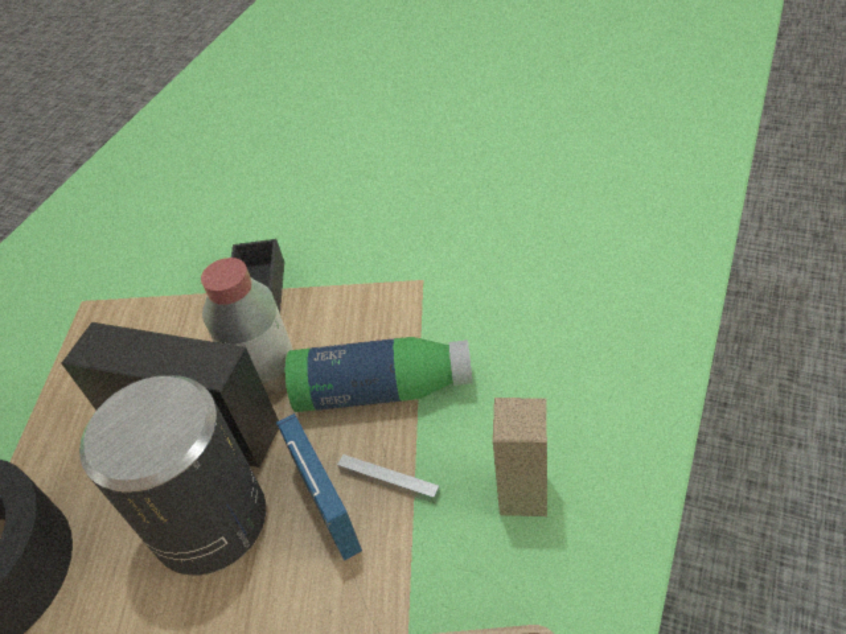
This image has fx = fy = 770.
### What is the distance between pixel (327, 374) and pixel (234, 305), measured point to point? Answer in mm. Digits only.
75

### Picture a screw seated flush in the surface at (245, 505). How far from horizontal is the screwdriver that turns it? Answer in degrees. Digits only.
0

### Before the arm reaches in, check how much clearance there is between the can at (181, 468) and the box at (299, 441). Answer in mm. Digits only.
26

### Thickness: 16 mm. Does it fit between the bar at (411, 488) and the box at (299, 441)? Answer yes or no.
no

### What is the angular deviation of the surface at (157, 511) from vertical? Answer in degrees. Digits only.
0

